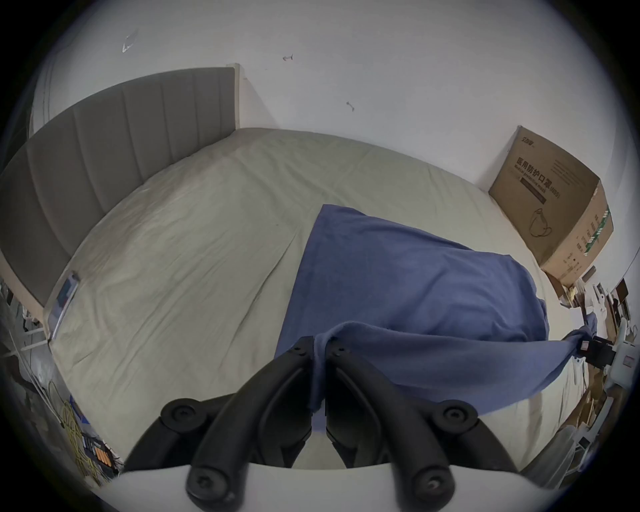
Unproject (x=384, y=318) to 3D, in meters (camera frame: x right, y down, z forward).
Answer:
(0.081, 0.079, 0.224)

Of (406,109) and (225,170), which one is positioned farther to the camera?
(406,109)

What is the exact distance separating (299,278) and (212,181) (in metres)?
0.350

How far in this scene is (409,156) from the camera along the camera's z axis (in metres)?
0.794

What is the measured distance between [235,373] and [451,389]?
255 mm

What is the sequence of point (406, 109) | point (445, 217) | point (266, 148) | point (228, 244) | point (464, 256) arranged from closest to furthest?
point (228, 244)
point (464, 256)
point (445, 217)
point (266, 148)
point (406, 109)

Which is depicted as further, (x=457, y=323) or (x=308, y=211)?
(x=308, y=211)

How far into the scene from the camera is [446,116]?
614 millimetres

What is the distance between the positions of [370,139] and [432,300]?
0.865 m

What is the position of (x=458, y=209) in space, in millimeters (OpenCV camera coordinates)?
(437, -151, 488)

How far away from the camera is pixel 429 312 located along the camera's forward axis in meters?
0.237

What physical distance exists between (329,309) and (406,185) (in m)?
0.472

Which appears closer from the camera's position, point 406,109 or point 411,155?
point 406,109

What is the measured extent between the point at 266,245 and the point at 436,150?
98.9 cm

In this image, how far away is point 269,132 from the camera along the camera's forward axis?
75.0 cm

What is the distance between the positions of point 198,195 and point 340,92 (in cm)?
78.9

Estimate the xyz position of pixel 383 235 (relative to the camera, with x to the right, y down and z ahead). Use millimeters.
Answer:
(115, -39, 332)

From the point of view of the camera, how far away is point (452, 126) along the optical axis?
64.0 centimetres

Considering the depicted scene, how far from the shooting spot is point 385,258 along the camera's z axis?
296 mm

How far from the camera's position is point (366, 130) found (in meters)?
0.783

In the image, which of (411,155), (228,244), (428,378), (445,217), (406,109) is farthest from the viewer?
(411,155)

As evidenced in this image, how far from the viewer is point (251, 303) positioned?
0.217 meters

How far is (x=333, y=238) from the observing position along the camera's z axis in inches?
12.18
